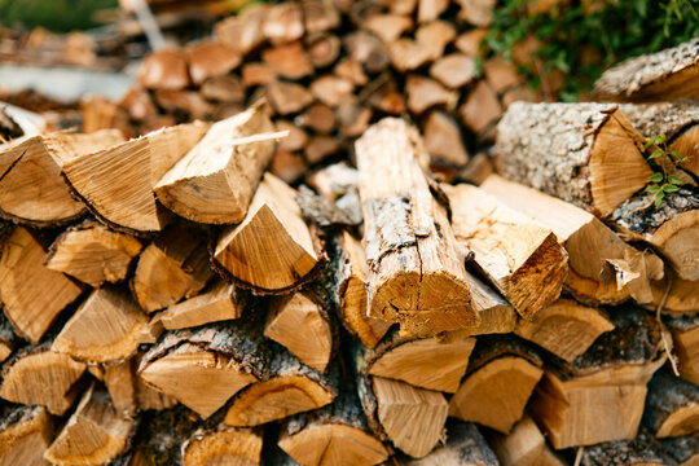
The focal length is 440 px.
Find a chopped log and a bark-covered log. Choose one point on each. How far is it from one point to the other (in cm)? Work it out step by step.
Chopped log: at (409, 237), depth ≈ 53.2 cm
Bark-covered log: at (574, 153), depth ≈ 63.9 cm
Gap in the image plane ≈ 28.2 cm
Depth gap = 63.9 - 53.2 = 10.7 cm
Straight-line distance = √(gap in the image plane² + depth gap²) = √(28.2² + 10.7²) = 30.2 cm
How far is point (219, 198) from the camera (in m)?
0.555
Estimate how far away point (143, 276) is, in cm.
62.6
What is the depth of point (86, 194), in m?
0.545
